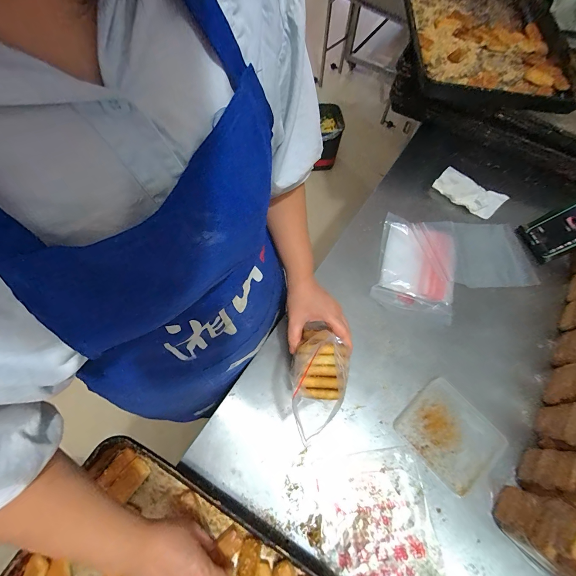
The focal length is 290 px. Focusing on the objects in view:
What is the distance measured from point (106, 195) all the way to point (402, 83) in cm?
88.4

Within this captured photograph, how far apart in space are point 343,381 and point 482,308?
37.3cm

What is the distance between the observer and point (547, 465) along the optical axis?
0.444m

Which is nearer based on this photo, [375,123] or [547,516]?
[547,516]

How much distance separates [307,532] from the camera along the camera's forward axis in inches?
17.36

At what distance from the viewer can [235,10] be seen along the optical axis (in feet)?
0.605

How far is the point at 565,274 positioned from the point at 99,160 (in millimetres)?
843

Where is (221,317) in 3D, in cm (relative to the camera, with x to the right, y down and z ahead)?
(-8.3, 3.7, 36.5)

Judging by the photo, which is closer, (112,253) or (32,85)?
(32,85)

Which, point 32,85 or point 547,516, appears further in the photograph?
point 547,516

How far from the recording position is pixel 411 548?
43.3 cm

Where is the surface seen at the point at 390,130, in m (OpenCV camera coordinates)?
(0.689, -1.057, 1.959)

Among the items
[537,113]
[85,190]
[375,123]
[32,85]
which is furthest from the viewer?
[375,123]

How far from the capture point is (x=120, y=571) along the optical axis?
31.4cm

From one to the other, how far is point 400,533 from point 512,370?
1.168 ft

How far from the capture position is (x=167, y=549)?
0.342m

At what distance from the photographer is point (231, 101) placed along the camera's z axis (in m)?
0.191

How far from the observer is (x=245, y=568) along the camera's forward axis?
0.402 metres

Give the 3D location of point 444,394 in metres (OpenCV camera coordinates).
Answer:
(0.275, 0.187, 0.513)

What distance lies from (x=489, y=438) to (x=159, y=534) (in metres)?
0.510

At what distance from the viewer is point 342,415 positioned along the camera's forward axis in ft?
1.664

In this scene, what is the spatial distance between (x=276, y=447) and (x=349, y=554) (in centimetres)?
17.6

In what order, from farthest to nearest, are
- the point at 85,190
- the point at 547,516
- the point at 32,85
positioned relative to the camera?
the point at 547,516 → the point at 85,190 → the point at 32,85
